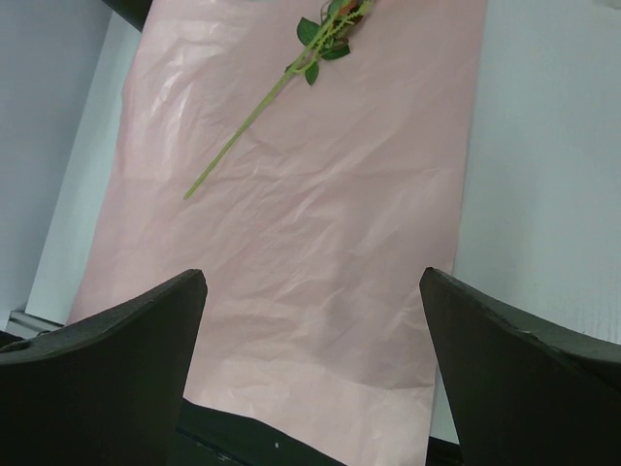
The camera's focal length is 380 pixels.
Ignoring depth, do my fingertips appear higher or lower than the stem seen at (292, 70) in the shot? lower
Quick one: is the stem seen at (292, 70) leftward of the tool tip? yes
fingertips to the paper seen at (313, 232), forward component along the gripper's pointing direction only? ~16.6 centimetres
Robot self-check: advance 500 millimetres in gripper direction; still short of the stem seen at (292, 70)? no
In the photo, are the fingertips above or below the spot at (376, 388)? above
